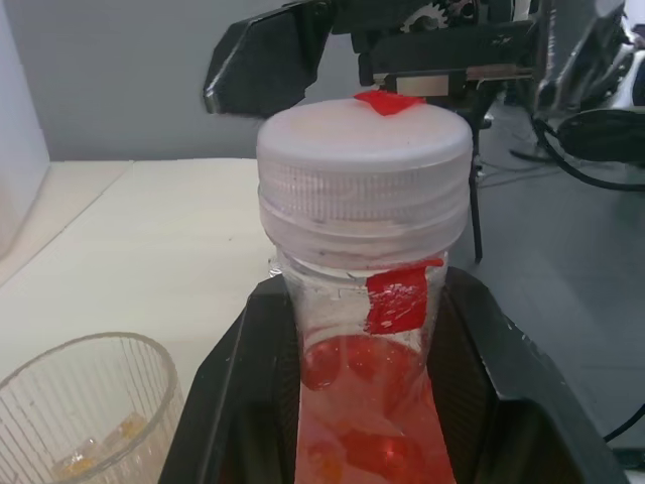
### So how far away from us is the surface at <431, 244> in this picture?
About 62 millimeters

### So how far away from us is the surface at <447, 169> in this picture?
About 59 millimeters

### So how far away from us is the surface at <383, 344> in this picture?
About 73 millimeters

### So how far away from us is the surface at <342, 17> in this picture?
About 134 millimeters

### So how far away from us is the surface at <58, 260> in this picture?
About 391 millimeters

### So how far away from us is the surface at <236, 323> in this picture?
About 69 millimeters

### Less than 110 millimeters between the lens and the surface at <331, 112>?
Yes

